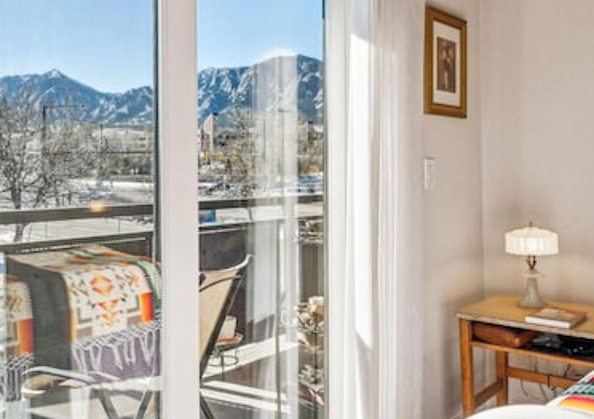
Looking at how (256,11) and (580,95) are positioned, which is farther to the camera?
(580,95)

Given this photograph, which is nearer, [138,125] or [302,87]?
[138,125]

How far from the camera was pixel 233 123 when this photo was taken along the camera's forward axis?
2.05m

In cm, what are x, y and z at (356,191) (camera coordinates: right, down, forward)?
(21, -7, 226)

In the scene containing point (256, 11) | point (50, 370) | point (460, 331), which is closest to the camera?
point (50, 370)

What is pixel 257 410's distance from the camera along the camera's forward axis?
2.19 m

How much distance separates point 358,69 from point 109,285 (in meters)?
1.14

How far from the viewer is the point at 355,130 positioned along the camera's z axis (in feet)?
7.37

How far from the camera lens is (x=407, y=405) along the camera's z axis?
2371 mm

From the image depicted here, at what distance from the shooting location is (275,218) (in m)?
2.21

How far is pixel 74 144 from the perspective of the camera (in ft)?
5.15

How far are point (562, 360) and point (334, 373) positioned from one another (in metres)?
0.91

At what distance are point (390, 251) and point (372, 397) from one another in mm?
507

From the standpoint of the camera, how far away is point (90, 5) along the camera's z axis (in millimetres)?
1582

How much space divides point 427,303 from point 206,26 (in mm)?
1497

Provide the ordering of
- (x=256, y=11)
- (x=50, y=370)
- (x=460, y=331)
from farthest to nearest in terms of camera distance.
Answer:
1. (x=460, y=331)
2. (x=256, y=11)
3. (x=50, y=370)

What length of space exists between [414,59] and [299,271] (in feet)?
2.91

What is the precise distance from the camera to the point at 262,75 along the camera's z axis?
2150 mm

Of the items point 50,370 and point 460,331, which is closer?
point 50,370

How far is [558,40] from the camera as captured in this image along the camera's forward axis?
2.91 m

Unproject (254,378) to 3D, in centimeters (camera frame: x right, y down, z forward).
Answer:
(-14, 57, 217)

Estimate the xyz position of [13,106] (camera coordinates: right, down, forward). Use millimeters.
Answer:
(-652, -237, 1445)

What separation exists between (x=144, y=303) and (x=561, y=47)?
88.2 inches
